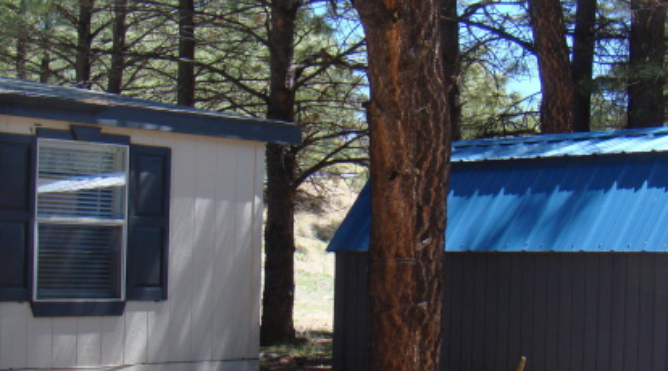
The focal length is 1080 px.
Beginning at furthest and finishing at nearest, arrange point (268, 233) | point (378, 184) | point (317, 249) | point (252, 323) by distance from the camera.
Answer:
1. point (317, 249)
2. point (268, 233)
3. point (252, 323)
4. point (378, 184)

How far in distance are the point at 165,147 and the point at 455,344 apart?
9.80 ft

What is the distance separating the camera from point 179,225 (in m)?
8.81

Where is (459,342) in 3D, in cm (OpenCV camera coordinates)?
(108, 136, 930)

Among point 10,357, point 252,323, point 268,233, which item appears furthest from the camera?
point 268,233

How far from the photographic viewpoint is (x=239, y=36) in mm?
14426

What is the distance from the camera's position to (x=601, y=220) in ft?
27.7

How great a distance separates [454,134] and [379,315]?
7580 mm

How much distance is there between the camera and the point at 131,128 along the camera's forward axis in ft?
27.7

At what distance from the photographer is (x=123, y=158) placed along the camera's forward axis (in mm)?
8498

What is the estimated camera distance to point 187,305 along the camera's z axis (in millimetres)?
8873

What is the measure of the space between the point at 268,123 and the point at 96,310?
2.16 m

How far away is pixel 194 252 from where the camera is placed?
8.92 m

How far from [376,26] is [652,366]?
11.9 ft

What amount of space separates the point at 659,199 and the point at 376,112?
10.1 ft

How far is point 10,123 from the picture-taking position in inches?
314

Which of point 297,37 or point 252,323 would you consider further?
point 297,37

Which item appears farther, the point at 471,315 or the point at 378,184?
the point at 471,315

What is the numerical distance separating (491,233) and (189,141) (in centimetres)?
261

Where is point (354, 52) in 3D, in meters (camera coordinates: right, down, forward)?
(0.24, -1.58, 13.05)

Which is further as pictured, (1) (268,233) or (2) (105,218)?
(1) (268,233)

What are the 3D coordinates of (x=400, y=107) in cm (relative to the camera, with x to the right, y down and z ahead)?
(37, -43, 608)

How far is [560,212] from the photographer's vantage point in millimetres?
8770
